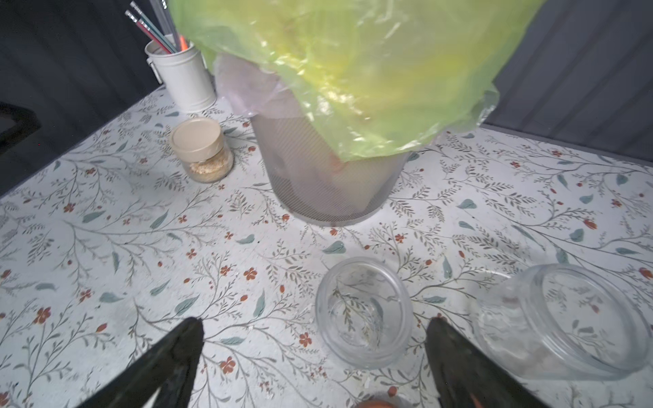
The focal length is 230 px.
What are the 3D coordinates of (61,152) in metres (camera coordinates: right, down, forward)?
(-0.546, -0.095, 0.489)

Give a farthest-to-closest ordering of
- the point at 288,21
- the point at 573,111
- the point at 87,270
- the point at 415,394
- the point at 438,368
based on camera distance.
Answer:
1. the point at 573,111
2. the point at 87,270
3. the point at 415,394
4. the point at 288,21
5. the point at 438,368

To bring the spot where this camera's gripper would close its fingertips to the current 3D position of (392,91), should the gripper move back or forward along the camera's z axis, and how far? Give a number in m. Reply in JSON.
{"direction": "forward", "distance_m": 0.040}

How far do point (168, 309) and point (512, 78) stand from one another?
663 millimetres

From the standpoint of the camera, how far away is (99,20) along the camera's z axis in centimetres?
48.4

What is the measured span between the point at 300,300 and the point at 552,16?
54.9 cm

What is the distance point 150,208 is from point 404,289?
397 mm

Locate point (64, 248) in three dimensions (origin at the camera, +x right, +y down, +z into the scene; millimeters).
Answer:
(-371, 67, 337)

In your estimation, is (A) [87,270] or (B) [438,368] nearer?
(B) [438,368]

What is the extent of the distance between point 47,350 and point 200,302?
0.560 feet

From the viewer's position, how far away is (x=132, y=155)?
0.447 metres

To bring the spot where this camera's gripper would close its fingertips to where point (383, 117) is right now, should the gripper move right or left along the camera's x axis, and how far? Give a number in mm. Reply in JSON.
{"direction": "right", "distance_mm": 43}

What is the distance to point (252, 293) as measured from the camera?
0.298 meters

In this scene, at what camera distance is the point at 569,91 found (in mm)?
407

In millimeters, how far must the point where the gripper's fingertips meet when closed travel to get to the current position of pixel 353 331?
207

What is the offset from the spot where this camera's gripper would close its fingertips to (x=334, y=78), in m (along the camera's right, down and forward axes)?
(0.011, -0.121, 0.047)

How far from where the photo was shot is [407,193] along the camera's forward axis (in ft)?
1.271

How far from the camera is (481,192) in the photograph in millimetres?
387

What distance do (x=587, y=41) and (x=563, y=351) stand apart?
17.64 inches

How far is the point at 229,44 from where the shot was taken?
15.8 centimetres

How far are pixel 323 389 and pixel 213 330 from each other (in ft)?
0.466

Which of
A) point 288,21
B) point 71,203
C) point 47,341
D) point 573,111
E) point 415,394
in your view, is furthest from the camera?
point 573,111

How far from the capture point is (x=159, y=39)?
0.445 m

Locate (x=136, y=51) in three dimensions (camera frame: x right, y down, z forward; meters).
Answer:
(-0.441, -0.341, 0.563)

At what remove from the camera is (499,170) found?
1.359 ft

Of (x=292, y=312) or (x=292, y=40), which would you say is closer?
(x=292, y=40)

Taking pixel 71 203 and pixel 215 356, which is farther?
pixel 71 203
